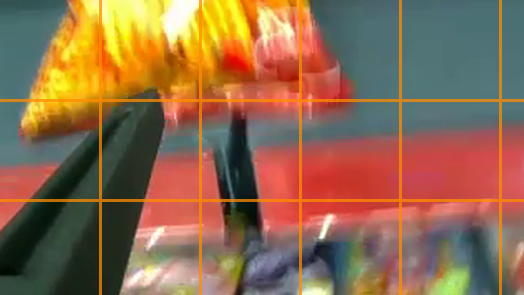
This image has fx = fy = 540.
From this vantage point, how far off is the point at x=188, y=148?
9.0 in.

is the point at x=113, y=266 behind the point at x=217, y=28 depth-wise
No.

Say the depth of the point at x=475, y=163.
8.2 in.

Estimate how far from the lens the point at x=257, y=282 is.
21.8 in.

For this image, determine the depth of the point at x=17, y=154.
9.5 in.

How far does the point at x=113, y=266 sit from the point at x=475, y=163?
6.1 in.

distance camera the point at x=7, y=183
9.5 in.

